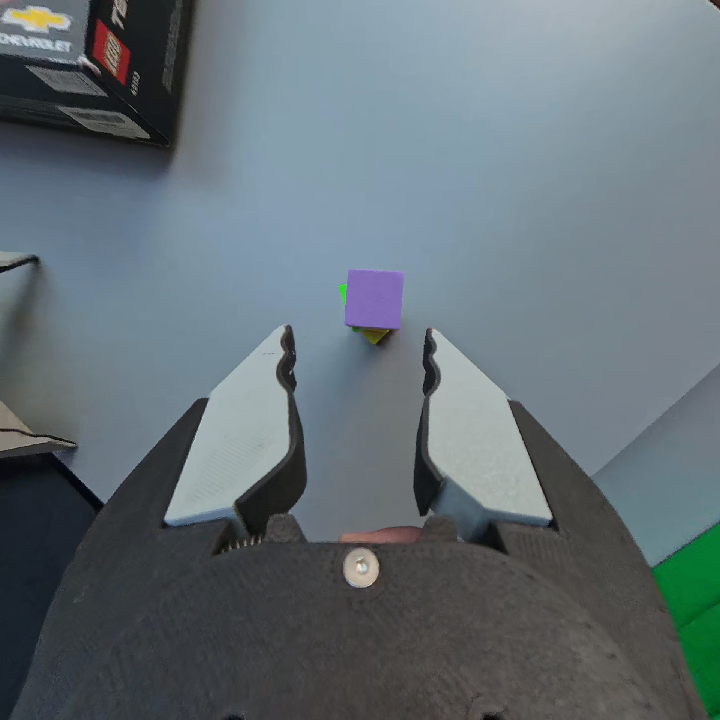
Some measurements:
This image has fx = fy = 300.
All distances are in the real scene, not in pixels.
Q1. How far is pixel [259, 483] located from pixel [434, 404]?
A1. 5 cm

Q2. How far is pixel [583, 481] located from pixel [402, 140]?
A2. 25 cm

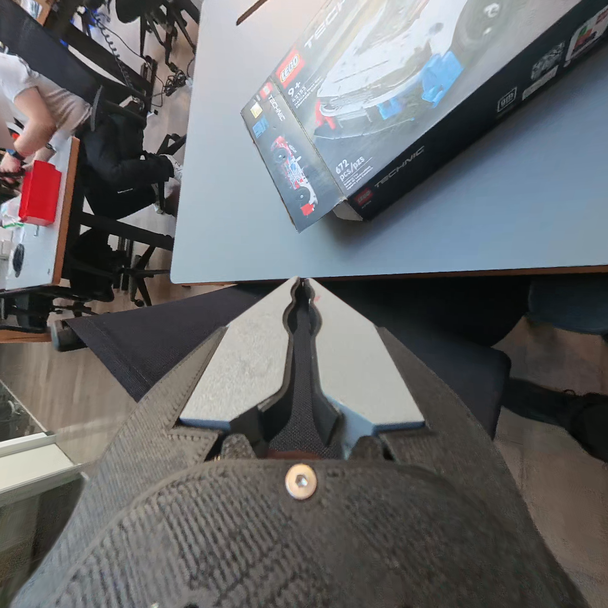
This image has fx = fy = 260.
Q3. How far is pixel [382, 444] located from pixel [87, 214]?
A3. 183 cm

Q4. How far is pixel [73, 344] located from pixel [424, 198]?
A4. 46 cm

